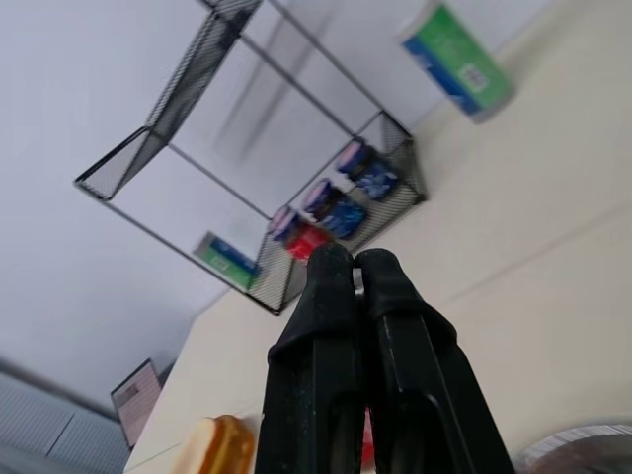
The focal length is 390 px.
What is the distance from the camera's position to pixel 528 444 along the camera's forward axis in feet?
0.679

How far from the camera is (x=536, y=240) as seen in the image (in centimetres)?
28.6

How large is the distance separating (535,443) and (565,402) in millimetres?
27

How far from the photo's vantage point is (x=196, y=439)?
450mm

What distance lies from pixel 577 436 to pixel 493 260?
0.157 metres

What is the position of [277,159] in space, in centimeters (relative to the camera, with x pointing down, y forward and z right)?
(-13.7, 67.9, -5.8)

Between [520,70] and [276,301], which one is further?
[276,301]

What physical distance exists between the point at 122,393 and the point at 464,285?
1250mm

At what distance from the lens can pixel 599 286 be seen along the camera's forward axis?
0.228m

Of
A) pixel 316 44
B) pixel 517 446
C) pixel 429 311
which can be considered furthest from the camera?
pixel 316 44

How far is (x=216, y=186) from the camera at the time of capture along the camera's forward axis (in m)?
0.736

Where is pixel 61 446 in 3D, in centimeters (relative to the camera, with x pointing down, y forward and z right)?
(67.8, 126.2, -81.3)

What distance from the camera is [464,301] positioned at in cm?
30.6

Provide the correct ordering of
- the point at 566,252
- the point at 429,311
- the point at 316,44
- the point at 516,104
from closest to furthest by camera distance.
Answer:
the point at 429,311 → the point at 566,252 → the point at 516,104 → the point at 316,44

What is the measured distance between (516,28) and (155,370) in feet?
3.755

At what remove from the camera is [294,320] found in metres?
0.070

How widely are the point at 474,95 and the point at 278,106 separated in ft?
0.995

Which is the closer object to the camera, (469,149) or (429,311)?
(429,311)

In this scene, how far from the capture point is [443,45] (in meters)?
0.398

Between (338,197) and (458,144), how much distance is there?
16.1 centimetres

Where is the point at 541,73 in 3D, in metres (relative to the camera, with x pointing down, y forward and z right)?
(-0.177, 0.414, 0.246)

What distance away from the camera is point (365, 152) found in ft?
1.626

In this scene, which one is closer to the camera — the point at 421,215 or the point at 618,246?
the point at 618,246
